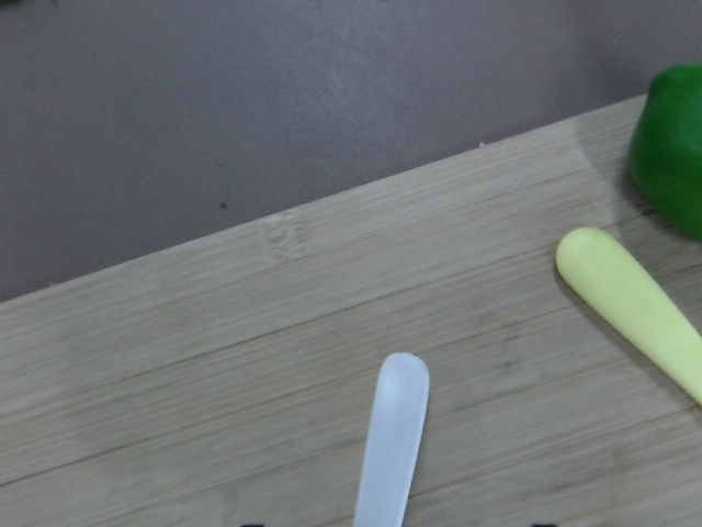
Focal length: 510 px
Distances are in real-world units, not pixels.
Input: How far are point <488, 197> and point <607, 94> from each other? No need to be exact.
Output: 7 centimetres
Input: For this image, determine the depth of point <488, 197>. No need to be exact.
Output: 18 centimetres
Input: How far is point <653, 86> located from point <283, 436>? No need to be exact.
Output: 17 centimetres
Input: Between point <675, 181> and point <283, 436>, which is at greater depth?
Output: point <283, 436>
